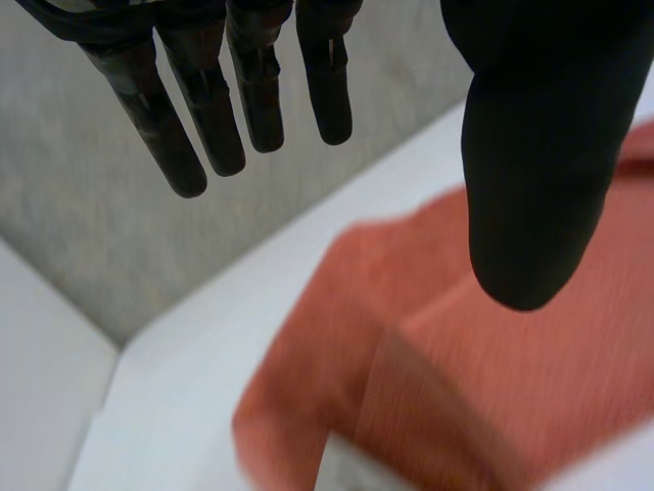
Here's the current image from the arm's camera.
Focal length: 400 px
### which is nearer, point (418, 87) or point (393, 184)
Should be point (393, 184).

### Give the depth of point (271, 206) relative to the camera. Measure in mm.
It's roughly 625 millimeters from the lens.

### How far are point (17, 154) and point (28, 184) from each other, in mm?
Roughly 38 millimeters in a straight line.

### depth of point (17, 154)
Measure in mm.
Estimated at 509 millimeters.

### Any idea how far point (378, 110) is from point (418, 87), in mm?
About 78 millimeters.

### how far is it point (393, 184) to point (64, 413)
Measure in mm.
My estimate is 461 millimeters.

### Which would the camera see as farther away: point (64, 413) or point (28, 184)?
Point (28, 184), it's more distant.

### Give the depth of point (378, 110) relative to the camera. Measure in mm.
Around 634 millimeters.

